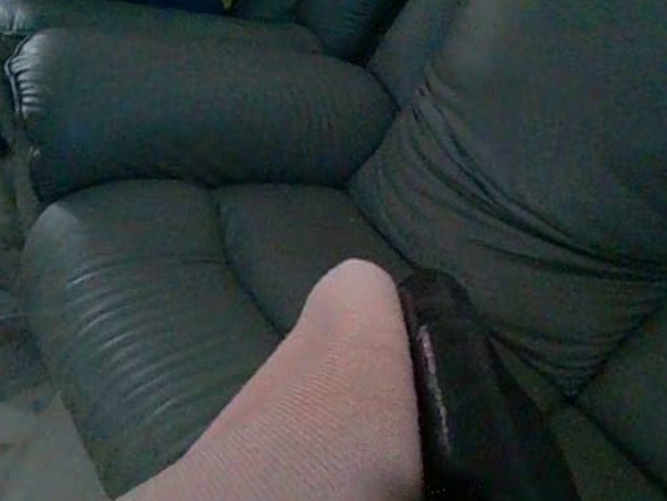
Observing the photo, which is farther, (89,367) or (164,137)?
(164,137)

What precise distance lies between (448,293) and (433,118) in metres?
0.795

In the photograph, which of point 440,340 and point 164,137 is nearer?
point 440,340

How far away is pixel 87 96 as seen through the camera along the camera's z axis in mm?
682

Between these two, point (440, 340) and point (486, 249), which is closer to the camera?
point (440, 340)

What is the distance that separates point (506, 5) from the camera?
0.774 meters

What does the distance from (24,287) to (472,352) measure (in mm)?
720

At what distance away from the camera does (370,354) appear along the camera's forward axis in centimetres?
7.1

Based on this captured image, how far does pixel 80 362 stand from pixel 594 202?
0.652m

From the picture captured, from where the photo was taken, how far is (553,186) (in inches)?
28.27

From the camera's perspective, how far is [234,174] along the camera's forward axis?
0.812m

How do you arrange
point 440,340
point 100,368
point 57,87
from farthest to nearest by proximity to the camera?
point 57,87 > point 100,368 > point 440,340

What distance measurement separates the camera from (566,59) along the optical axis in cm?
71.0

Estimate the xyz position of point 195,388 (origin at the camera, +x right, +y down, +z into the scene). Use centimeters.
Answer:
(-13.4, 13.5, 51.9)

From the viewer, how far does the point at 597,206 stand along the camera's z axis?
69.4 centimetres

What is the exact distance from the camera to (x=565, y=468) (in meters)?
0.062

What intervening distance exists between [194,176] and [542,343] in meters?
0.544

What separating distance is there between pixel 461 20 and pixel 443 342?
0.888 metres

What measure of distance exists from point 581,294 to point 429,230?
0.756ft

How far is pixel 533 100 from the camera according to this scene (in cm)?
73.6

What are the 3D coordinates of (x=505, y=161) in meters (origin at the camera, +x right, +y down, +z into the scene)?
(0.246, -0.128, 0.754)

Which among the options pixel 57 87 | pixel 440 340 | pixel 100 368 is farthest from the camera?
pixel 57 87

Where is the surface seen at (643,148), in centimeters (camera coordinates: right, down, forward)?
(39.3, -13.0, 66.0)
